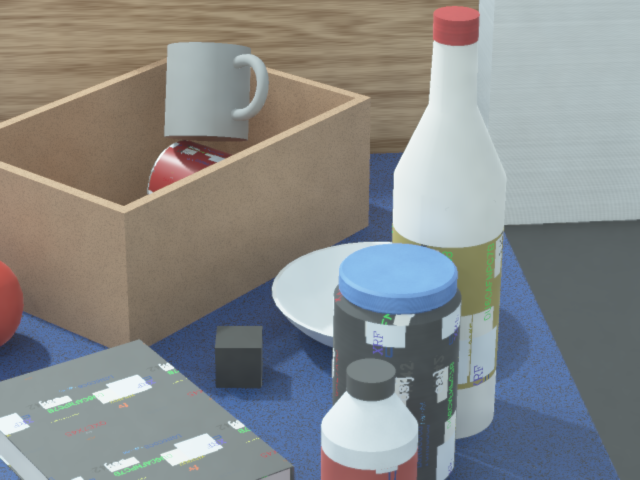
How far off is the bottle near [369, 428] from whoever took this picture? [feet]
approximately 3.7 ft
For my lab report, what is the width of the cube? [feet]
approximately 0.1 ft
